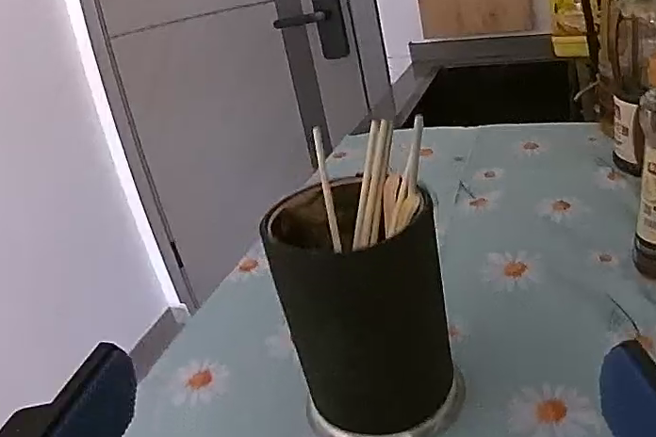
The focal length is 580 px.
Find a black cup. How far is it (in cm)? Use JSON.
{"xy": [368, 319], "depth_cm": 33.2}
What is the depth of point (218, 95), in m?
1.620
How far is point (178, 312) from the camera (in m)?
2.062
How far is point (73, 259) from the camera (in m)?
1.647
